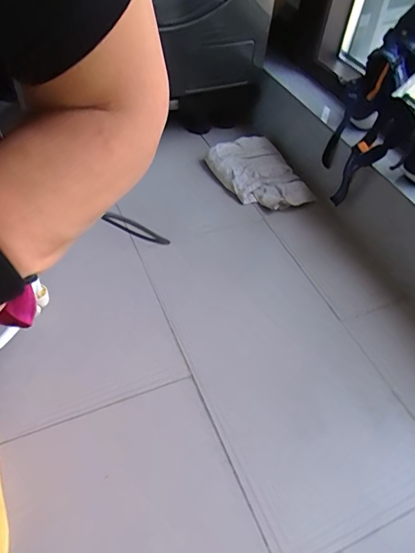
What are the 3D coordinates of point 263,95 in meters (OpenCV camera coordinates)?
(0.143, -0.466, 1.060)

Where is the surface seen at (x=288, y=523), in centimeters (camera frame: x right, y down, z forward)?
(10.7, 32.4, 54.2)

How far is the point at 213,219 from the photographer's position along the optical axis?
3.248 ft

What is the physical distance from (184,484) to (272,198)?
0.630m

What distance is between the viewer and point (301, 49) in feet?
3.420

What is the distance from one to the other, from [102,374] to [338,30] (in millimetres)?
989

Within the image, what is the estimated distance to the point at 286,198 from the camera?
94.5 centimetres

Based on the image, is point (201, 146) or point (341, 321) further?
point (201, 146)

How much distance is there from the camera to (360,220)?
0.900m

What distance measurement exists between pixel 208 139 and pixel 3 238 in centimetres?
94.2

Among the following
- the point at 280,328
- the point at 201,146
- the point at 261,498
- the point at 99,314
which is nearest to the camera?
the point at 261,498

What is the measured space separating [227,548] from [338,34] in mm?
1128

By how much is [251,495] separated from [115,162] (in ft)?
1.643

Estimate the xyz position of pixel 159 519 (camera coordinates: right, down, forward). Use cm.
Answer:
(-6.8, 34.2, 58.1)

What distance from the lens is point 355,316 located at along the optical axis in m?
0.784

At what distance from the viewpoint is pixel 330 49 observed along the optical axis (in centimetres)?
106.0

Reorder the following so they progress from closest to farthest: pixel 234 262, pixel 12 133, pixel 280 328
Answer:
pixel 12 133 < pixel 280 328 < pixel 234 262

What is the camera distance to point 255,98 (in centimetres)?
107.4

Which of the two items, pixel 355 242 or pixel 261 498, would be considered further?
pixel 355 242

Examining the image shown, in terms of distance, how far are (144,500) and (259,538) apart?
0.557 ft

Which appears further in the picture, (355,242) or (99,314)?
(355,242)

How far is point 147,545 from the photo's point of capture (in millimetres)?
568

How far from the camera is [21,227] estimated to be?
23.4 centimetres
